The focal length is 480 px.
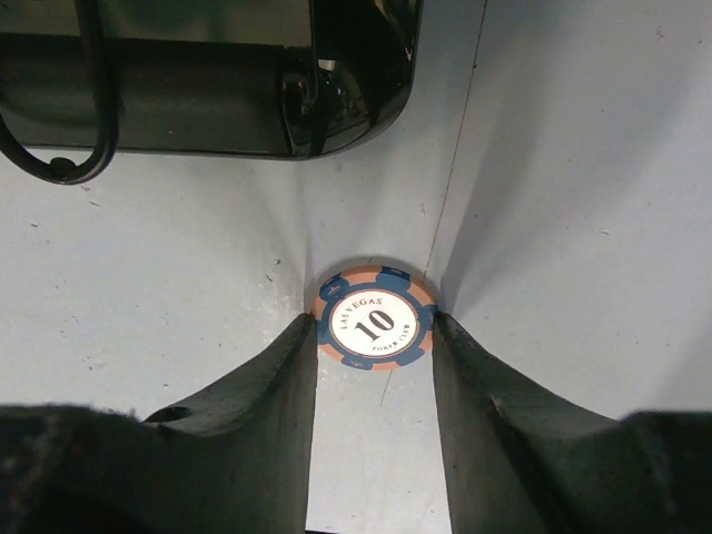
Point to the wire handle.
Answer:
(106, 111)

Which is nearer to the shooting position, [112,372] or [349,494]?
[112,372]

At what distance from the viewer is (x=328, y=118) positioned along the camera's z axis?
0.311 feet

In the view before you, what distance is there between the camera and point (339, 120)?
96 millimetres

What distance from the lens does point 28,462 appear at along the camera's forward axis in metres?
0.033

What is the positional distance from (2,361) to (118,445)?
0.171 metres

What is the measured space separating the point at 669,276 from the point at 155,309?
15.6cm

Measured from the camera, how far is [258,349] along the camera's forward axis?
0.161 meters

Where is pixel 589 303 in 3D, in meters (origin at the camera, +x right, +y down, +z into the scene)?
(0.071, 0.011, 0.141)

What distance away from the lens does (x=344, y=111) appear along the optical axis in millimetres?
94

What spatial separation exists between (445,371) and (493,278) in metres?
0.038

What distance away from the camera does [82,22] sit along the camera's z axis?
0.283ft

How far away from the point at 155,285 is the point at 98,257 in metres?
0.018

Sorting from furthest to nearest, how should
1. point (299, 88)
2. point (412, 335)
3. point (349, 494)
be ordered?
point (349, 494) > point (412, 335) > point (299, 88)

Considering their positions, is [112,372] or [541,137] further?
[112,372]

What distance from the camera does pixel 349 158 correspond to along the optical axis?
122mm

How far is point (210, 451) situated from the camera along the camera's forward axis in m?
0.049

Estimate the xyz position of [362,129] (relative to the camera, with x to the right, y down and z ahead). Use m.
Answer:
(0.001, -0.028, 0.099)
